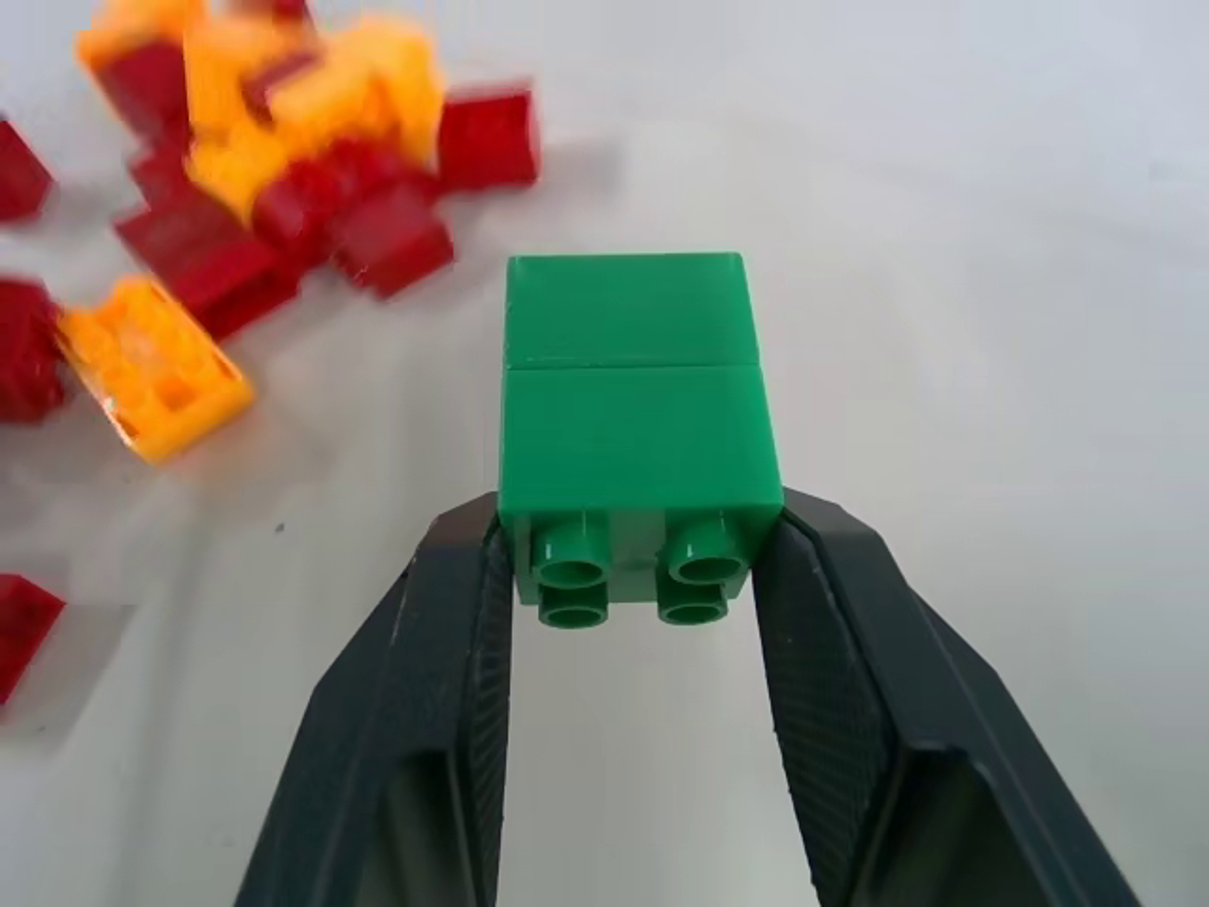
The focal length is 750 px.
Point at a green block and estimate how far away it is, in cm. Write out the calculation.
Position in the image: (580, 310)
Edge pixels: (507, 314), (749, 307)
Size in pixels = √((749 - 507)² + (314 - 307)²) = 242 px
Real size ≈ 3.2 cm
Distance from the camera = focal length × real size / size in pixels = 750 × 3.2 / 242 = 9.9 cm
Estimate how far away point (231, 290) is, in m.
0.215
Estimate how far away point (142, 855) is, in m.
0.138
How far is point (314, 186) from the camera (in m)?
0.234
